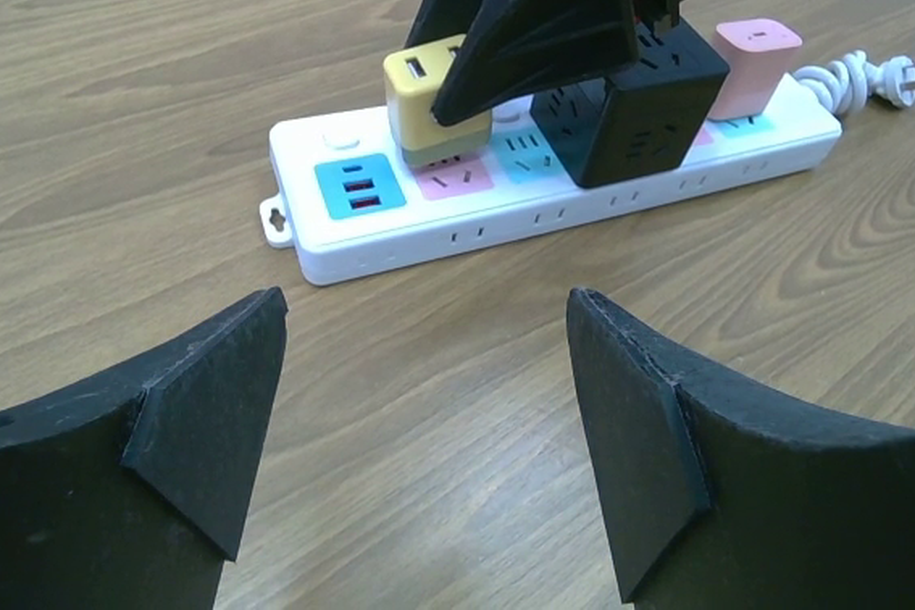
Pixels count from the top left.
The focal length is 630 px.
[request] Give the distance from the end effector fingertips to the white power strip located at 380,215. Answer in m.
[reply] 0.123 metres
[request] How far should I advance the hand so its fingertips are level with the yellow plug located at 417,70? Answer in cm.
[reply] 12.2 centimetres
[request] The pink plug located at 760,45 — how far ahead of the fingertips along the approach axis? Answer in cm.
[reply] 18.0 centimetres
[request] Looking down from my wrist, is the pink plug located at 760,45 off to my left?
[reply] Nope
